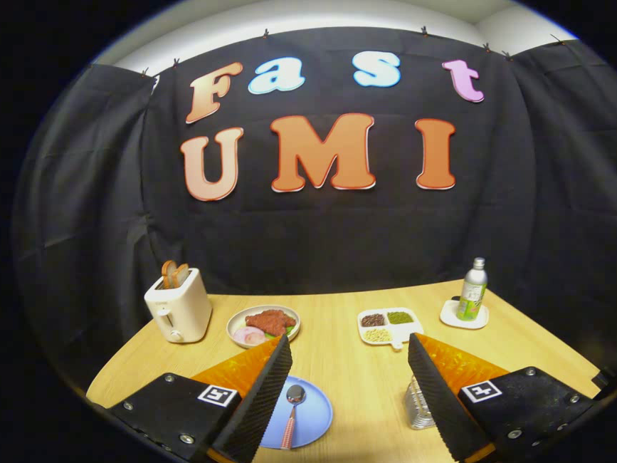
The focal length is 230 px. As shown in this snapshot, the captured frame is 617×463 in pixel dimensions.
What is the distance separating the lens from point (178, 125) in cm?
85.1

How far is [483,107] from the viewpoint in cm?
67.2

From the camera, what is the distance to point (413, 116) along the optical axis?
0.73 meters

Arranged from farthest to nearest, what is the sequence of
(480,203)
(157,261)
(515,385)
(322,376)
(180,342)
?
1. (157,261)
2. (480,203)
3. (180,342)
4. (322,376)
5. (515,385)

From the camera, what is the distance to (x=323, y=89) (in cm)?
75.6

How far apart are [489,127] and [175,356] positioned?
144.1 cm

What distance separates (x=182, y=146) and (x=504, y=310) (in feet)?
4.53

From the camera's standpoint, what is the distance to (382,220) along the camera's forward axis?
2.631 ft

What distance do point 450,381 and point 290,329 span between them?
53.3 centimetres

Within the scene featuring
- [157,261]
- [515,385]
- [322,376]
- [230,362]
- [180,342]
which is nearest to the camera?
[515,385]

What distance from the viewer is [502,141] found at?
672 millimetres

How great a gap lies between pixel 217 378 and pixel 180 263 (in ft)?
3.48

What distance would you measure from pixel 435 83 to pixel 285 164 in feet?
2.47

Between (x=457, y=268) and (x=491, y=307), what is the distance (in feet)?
1.15

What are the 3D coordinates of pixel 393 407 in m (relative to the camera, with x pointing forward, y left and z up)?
(0.261, -0.124, -0.339)

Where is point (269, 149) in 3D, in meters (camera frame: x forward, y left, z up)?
(0.817, 0.155, 0.346)

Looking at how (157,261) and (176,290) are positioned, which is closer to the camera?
(176,290)

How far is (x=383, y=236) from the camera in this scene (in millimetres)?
810

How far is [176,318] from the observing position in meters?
0.47

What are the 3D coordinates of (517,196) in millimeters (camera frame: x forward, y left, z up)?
(679, -860, 191)

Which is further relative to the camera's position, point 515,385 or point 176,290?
point 176,290

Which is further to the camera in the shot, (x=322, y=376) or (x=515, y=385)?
(x=322, y=376)

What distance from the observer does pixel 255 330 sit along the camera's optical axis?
53.9cm
